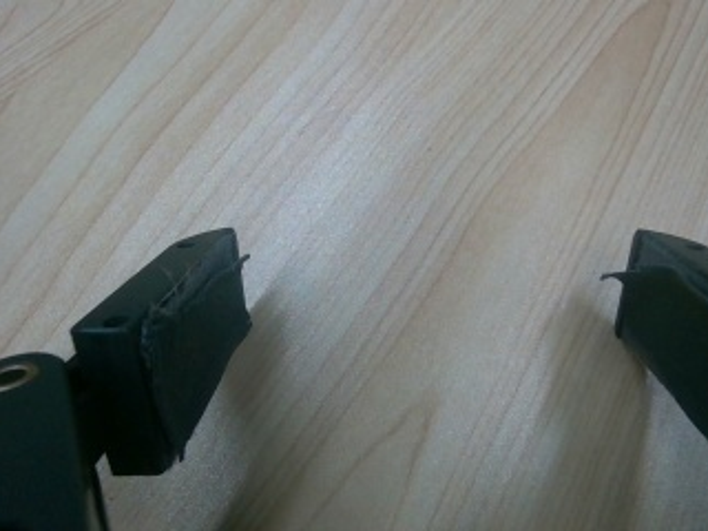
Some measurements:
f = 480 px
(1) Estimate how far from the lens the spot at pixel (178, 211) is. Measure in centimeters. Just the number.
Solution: 11.8
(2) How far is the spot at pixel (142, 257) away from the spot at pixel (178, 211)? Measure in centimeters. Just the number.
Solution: 1.3
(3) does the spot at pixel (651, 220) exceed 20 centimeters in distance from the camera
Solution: No.
